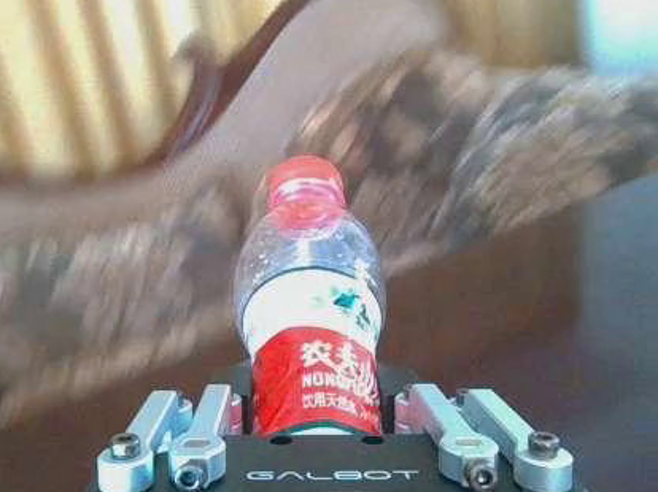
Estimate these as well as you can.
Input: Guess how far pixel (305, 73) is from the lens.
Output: 1.55 metres
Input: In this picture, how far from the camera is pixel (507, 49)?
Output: 2.14 metres
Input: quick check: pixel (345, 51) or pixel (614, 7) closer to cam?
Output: pixel (345, 51)
